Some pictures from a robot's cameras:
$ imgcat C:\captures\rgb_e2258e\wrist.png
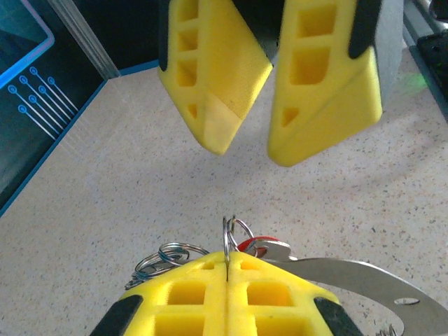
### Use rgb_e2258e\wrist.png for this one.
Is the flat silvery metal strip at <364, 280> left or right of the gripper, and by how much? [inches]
2.5 inches right

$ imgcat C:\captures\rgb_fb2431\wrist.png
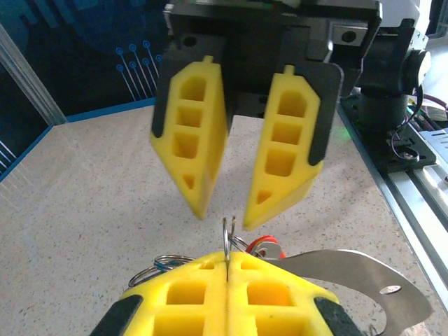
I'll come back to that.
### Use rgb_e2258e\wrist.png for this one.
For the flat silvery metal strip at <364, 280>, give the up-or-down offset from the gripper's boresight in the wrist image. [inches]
1.2 inches down

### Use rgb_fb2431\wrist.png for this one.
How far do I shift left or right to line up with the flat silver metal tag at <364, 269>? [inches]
2.5 inches right

